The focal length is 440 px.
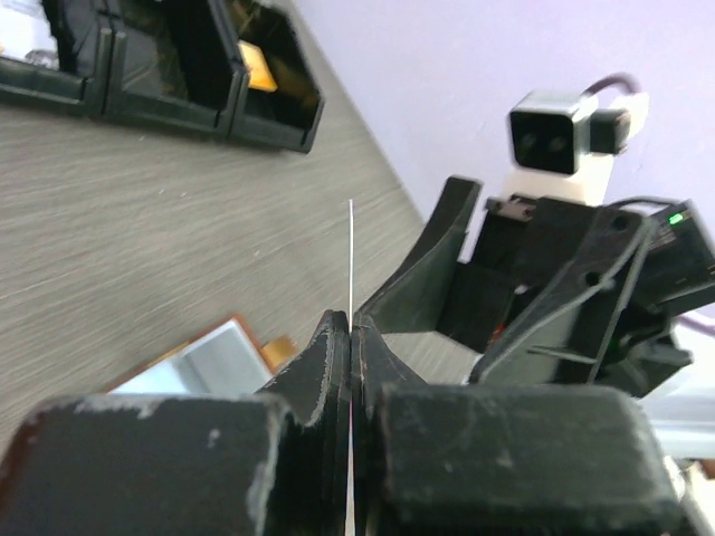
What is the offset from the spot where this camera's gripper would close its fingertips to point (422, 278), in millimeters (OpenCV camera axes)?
(41, -13, 105)

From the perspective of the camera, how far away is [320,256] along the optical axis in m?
0.523

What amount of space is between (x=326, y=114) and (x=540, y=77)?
31.9 cm

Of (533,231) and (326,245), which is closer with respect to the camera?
(533,231)

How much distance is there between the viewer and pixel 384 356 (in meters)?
0.101

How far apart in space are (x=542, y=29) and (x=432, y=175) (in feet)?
0.868

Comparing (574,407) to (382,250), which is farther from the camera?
(382,250)

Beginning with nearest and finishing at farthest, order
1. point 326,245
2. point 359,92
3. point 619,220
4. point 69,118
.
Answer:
1. point 619,220
2. point 69,118
3. point 326,245
4. point 359,92

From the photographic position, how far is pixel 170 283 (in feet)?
1.217

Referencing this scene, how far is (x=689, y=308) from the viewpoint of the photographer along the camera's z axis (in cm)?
28.8

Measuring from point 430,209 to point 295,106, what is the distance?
0.328 meters

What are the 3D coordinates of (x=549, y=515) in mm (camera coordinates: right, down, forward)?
(13, 16, 29)

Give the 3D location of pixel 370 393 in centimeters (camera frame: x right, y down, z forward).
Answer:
(0.2, 2.2, 7.8)

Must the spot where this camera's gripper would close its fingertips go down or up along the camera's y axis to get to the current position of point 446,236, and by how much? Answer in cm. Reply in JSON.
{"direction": "up", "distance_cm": 3.8}

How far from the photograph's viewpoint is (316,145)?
0.617 meters

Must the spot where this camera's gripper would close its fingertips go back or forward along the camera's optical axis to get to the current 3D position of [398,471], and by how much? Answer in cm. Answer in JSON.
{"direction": "back", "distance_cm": 11.8}

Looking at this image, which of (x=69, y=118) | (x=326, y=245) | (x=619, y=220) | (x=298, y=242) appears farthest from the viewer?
(x=326, y=245)

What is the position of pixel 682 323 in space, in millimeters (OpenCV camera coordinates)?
(254, 41, 340)

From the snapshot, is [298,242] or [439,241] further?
[298,242]

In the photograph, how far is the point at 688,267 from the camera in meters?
0.265

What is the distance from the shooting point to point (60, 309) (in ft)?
0.993

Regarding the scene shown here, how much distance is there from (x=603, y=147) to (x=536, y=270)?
77 mm

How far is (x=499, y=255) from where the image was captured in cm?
26.9

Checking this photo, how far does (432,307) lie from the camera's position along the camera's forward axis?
0.273m

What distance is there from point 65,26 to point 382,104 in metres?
0.499

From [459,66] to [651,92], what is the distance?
26.8 cm

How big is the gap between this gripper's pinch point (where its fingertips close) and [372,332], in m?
0.029
